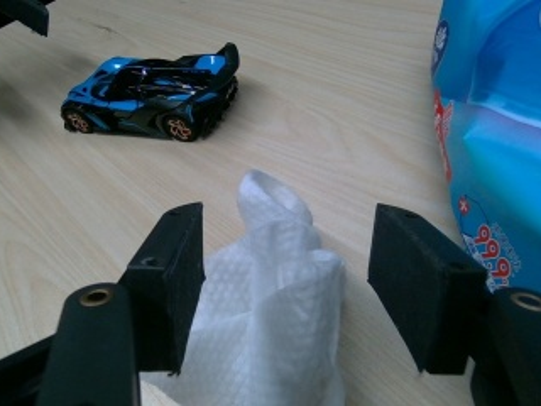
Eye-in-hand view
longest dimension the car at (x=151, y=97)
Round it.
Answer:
About 13 centimetres
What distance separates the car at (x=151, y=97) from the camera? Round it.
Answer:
About 24 centimetres
